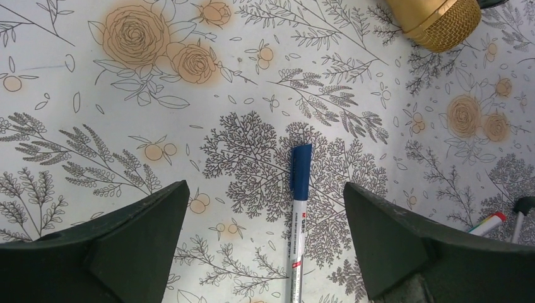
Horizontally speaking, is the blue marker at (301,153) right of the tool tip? Yes.
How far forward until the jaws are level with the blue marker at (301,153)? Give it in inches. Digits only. 1.8
